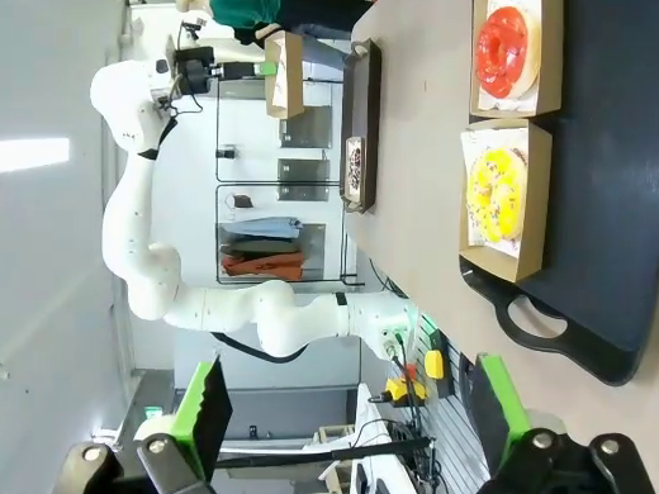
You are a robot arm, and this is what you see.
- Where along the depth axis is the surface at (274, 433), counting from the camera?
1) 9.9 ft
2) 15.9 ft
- 2
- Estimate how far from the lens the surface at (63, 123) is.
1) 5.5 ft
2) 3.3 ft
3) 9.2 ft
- 3
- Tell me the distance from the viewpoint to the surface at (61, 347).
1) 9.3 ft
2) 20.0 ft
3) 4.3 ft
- 1
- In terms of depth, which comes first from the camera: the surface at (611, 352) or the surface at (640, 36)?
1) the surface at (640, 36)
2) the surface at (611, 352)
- 1
